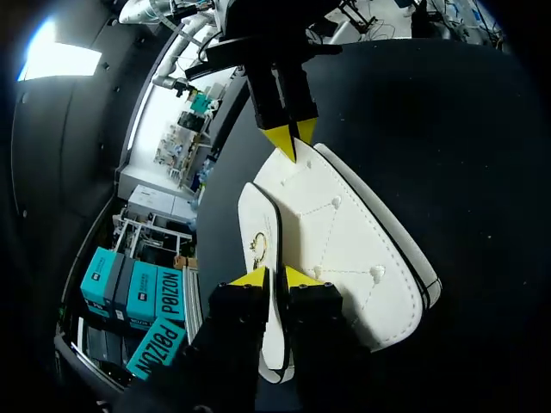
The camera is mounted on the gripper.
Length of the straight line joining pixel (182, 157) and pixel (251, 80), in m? 5.35
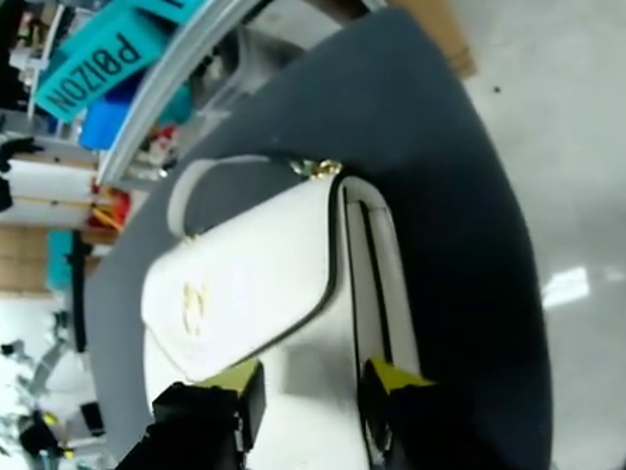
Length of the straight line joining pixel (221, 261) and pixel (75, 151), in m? 3.96
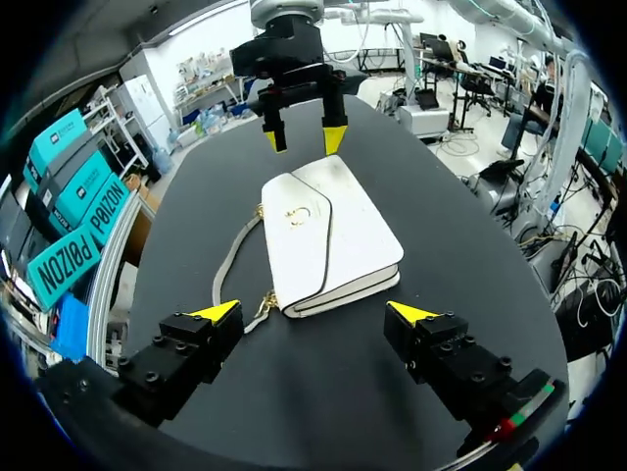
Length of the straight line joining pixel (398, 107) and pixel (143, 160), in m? 3.91
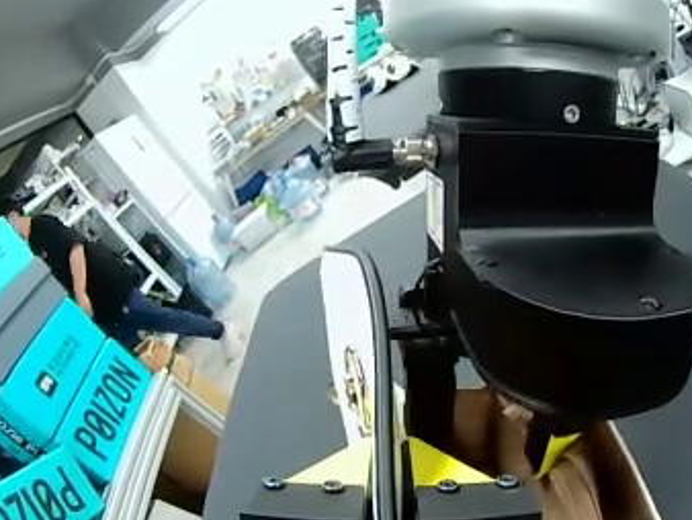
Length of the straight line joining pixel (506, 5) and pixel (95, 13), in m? 5.78
